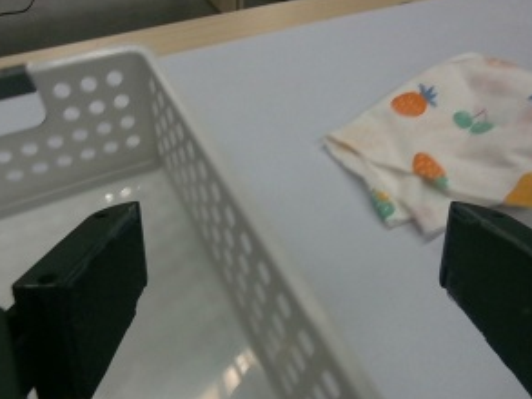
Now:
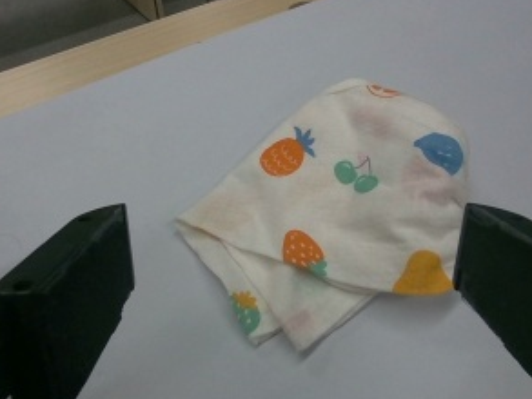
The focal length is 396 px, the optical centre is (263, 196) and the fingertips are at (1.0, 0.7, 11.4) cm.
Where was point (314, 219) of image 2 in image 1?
[437, 148]
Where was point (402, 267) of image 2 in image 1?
[513, 184]
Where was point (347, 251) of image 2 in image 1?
[465, 172]
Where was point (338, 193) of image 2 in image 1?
[457, 133]
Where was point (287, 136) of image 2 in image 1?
[412, 91]
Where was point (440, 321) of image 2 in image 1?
out of view
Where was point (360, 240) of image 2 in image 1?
[476, 165]
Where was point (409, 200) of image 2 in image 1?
[523, 136]
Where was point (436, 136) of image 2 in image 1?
out of view
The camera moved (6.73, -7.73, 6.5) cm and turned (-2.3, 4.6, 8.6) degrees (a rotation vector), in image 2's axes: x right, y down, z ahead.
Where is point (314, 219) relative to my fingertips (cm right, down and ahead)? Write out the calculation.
Match in image 1: (437, 148)
Lens distortion: small
Without the rotation = (437, 148) rotated by (2.3, -4.6, -8.6) degrees = (391, 111)
Parallax in y = 111 - 219 = -108 px
Pixels from centre = 111 - 196 = -85 px
Depth = (focal length * move down - pixels from centre * move ahead) / parallax = (396 * (-7.73) - (-85) * 6.5) / (-108) = (-3061.08 - (-552.5)) / (-108) = -2508.58 / (-108) = 23.2 cm
Right of the camera = (x - centre x) * depth / focal length = (314 - 263) * 23.2 / 396 = 3.0 cm
Down from the camera = (y - centre y) * depth / focal length = (219 - 196) * 23.2 / 396 = 1.3 cm
From the fingertips = (right, down, depth) - fingertips = (3.0, 1.3, 23.2) - (1.0, 0.7, 11.4) = (2.0, 0.6, 11.8) cm
Between the fingers? no
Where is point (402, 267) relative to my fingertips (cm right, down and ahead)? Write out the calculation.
Match in image 1: (513, 184)
Lens distortion: small
Without the rotation = (513, 184) rotated by (2.3, -4.6, -8.6) degrees = (466, 136)
Parallax in y = 136 - 267 = -131 px
Pixels from centre = 136 - 196 = -60 px
Depth = (focal length * move down - pixels from centre * move ahead) / parallax = (396 * (-7.73) - (-60) * 6.5) / (-131) = (-3061.08 - (-390)) / (-131) = -2671.08 / (-131) = 20.4 cm
Right of the camera = (x - centre x) * depth / focal length = (402 - 263) * 20.4 / 396 = 7.2 cm
Down from the camera = (y - centre y) * depth / focal length = (267 - 196) * 20.4 / 396 = 3.7 cm
From the fingertips = (right, down, depth) - fingertips = (7.2, 3.7, 20.4) - (1.0, 0.7, 11.4) = (6.2, 3.0, 9.0) cm
Between the fingers? no
